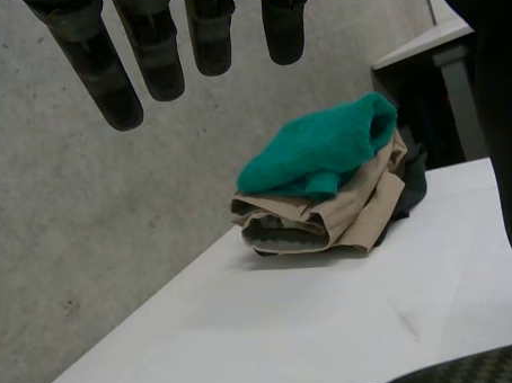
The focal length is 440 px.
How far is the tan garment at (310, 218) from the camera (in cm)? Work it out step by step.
True size ≈ 23.4 cm
Opposite edges: (247, 243), (403, 183)
Apparent size = √((403 - 247)² + (243 - 183)²) = 167 px
Depth = focal length × true size / apparent size = 440 × 23.4 / 167 = 61.7 cm
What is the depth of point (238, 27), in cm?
108.1
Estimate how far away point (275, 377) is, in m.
0.42
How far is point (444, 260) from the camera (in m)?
0.48
